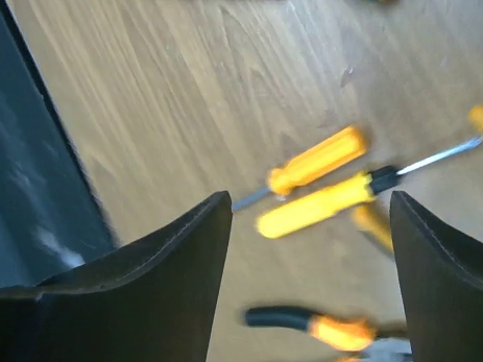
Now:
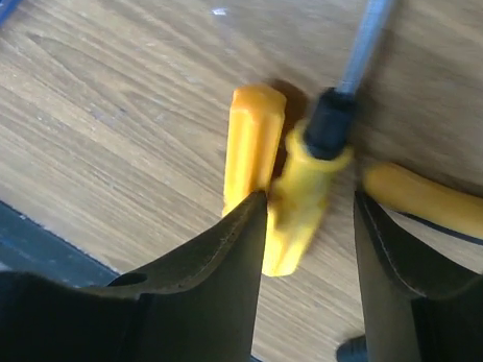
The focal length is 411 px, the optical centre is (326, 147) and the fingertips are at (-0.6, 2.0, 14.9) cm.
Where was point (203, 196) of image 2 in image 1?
[243, 155]
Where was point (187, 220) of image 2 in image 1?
[211, 165]
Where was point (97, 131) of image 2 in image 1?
[205, 78]
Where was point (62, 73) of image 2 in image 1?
[220, 36]
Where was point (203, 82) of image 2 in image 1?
[309, 94]
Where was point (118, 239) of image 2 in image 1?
[126, 151]
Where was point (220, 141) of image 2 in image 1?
[289, 129]
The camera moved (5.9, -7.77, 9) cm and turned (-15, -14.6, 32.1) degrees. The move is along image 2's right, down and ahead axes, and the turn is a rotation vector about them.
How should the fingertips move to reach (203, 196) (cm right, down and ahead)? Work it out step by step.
In image 1: (243, 155)
Lens distortion: small
With the camera's turn undone = (243, 155) rotated by (15, 14.6, -32.1) degrees = (331, 66)
Disparity in y = 66 - 196 = -130 px
Pixels from centre = 66 - 147 = -81 px
Depth = (focal length * move down - pixels from centre * move ahead) / disparity = (411 * (-7.77) - (-81) * 9) / (-130) = (-3193.47 - (-729)) / (-130) = -2464.47 / (-130) = 19.0 cm
Right of the camera = (x - centre x) * depth / focal length = (203 - 326) * 19.0 / 411 = -5.7 cm
Down from the camera = (y - centre y) * depth / focal length = (196 - 147) * 19.0 / 411 = 2.3 cm
From the fingertips = (right, down, depth) - fingertips = (-5.7, 2.3, 19.0) - (-0.6, 2.0, 14.9) = (-5.1, 0.3, 4.1) cm
Between the fingers? no
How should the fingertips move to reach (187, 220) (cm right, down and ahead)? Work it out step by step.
In image 1: (211, 165)
Lens distortion: small
With the camera's turn undone = (211, 165) rotated by (15, 14.6, -32.1) degrees = (310, 91)
Disparity in y = 91 - 220 = -129 px
Pixels from centre = 91 - 147 = -56 px
Depth = (focal length * move down - pixels from centre * move ahead) / disparity = (411 * (-7.77) - (-56) * 9) / (-129) = (-3193.47 - (-504)) / (-129) = -2689.47 / (-129) = 20.8 cm
Right of the camera = (x - centre x) * depth / focal length = (187 - 326) * 20.8 / 411 = -7.0 cm
Down from the camera = (y - centre y) * depth / focal length = (220 - 147) * 20.8 / 411 = 3.7 cm
From the fingertips = (right, down, depth) - fingertips = (-7.0, 3.7, 20.8) - (-0.6, 2.0, 14.9) = (-6.4, 1.7, 5.9) cm
Between the fingers? no
